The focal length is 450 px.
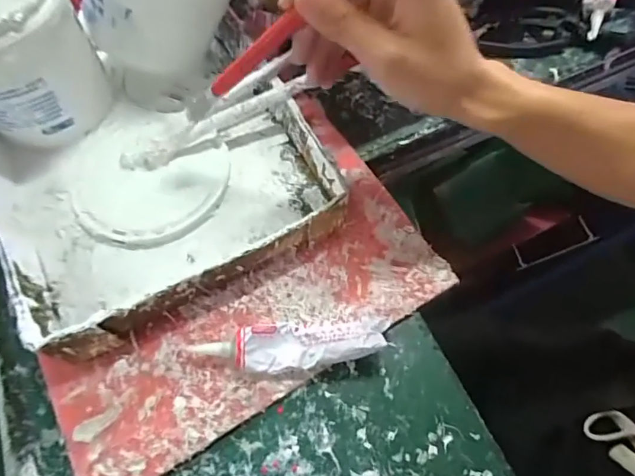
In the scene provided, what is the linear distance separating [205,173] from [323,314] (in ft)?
0.500

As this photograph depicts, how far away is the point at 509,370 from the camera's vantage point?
49.9 cm

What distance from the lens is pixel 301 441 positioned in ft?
0.950

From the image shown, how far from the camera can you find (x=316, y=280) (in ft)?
1.098

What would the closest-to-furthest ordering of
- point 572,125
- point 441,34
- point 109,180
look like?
point 441,34
point 572,125
point 109,180

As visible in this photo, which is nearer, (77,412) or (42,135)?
(77,412)

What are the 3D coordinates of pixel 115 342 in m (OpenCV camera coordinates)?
(-0.135, 0.070, 0.310)

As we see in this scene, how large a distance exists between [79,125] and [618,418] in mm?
548

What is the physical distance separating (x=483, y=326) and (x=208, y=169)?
1.278 ft

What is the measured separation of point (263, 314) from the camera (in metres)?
0.325

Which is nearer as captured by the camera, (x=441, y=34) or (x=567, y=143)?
(x=441, y=34)

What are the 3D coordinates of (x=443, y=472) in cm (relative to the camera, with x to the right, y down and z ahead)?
(7.8, 14.4, 27.5)

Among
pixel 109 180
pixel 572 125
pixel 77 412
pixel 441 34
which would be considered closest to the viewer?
pixel 441 34

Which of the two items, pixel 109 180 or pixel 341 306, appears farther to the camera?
pixel 109 180

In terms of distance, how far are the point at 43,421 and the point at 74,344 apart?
60 millimetres

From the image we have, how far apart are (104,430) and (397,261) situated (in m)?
0.227

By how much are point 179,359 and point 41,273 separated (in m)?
0.128

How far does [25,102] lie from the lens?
35.7 cm

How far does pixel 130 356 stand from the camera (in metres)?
0.319

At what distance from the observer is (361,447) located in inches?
11.23

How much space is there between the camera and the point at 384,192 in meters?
0.369

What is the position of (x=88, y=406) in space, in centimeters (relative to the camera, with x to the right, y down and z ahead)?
(-14.9, 11.0, 30.2)

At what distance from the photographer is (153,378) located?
0.308 metres
